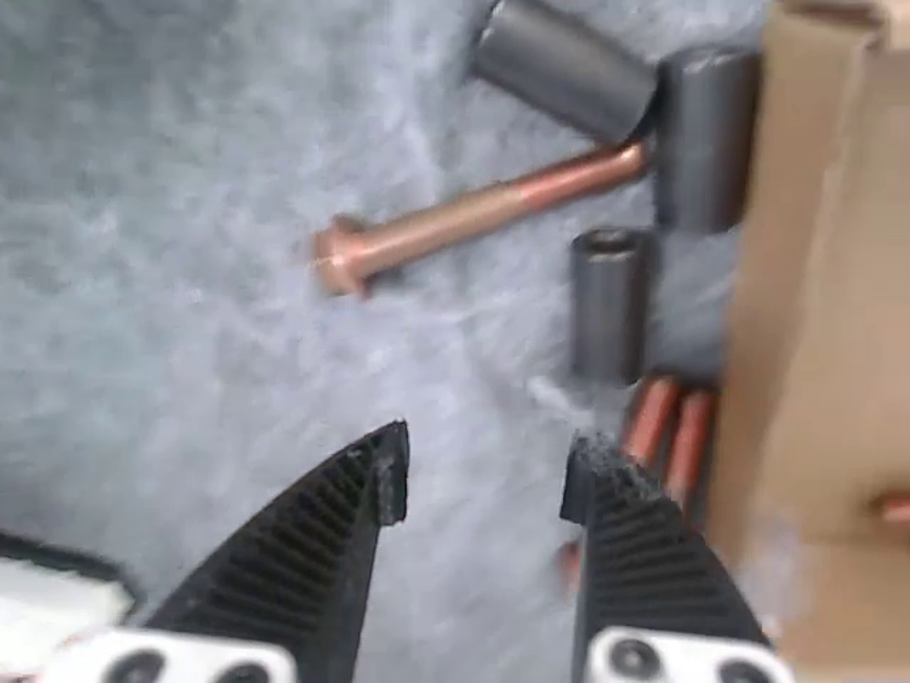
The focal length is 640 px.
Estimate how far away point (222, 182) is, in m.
0.16
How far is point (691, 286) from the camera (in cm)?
16.2
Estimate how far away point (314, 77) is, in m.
0.14
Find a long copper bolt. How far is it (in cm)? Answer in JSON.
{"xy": [475, 215], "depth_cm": 15.5}
